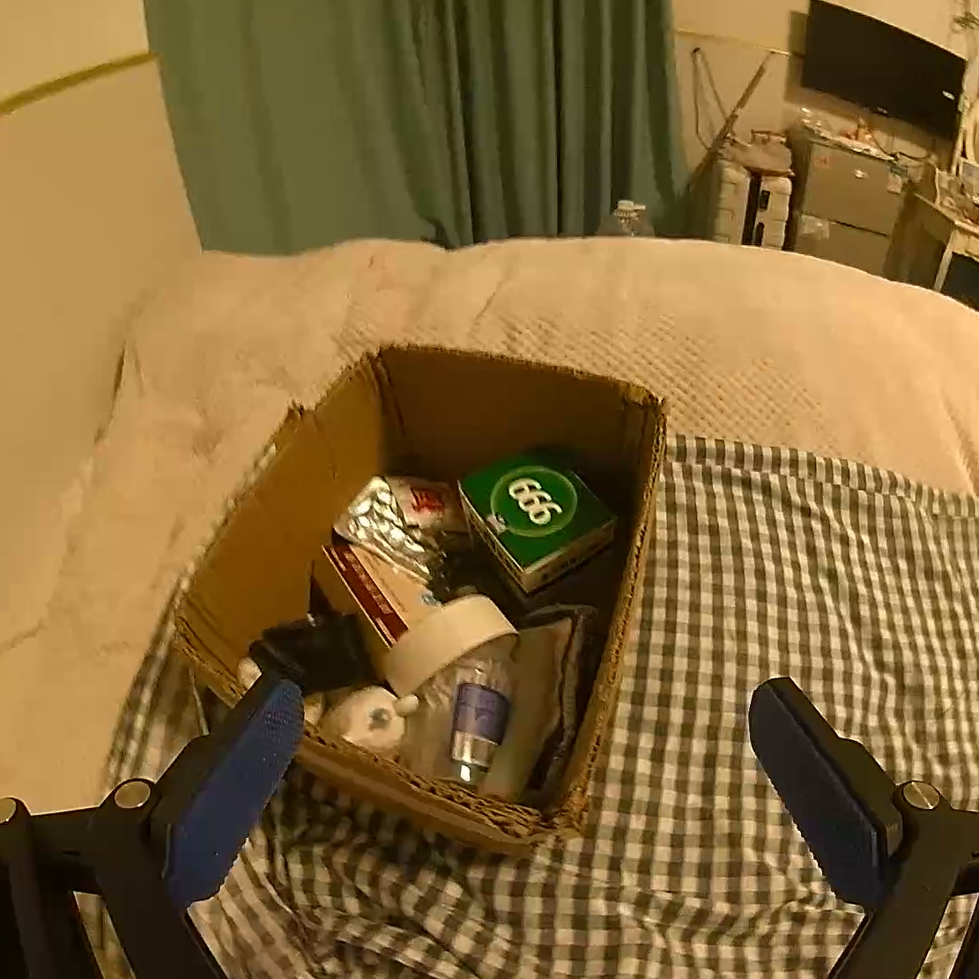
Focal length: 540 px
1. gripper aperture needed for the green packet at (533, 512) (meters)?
I'd estimate 0.079 meters.
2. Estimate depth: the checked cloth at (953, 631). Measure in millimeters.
That's 356 millimeters.
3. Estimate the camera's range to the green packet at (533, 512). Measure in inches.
Its depth is about 14.3 inches.
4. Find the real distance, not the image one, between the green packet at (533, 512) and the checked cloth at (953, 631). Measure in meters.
Roughly 0.381 meters in a straight line.
